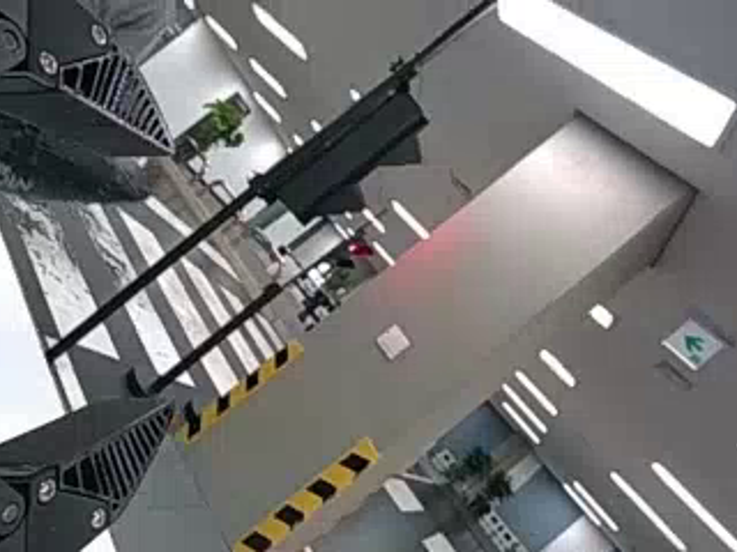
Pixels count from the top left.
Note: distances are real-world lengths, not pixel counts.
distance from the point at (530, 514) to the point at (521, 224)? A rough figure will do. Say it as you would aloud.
one thousand one hundred seventy-four centimetres
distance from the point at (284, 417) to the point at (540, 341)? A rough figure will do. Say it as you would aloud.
one hundred thirty-nine centimetres
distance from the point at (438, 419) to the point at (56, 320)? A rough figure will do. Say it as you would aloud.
one hundred ninety-two centimetres
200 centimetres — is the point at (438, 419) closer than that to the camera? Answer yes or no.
no
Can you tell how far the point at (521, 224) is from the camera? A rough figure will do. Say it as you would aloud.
two hundred fifty centimetres
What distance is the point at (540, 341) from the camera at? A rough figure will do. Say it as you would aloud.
two hundred seventy centimetres
